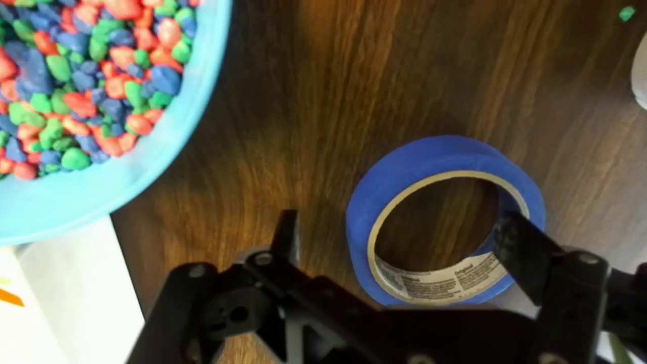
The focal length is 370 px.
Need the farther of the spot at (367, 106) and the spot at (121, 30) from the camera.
spot at (367, 106)

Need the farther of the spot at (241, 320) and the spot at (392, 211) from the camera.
spot at (392, 211)

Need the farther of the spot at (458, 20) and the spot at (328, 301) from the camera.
spot at (458, 20)

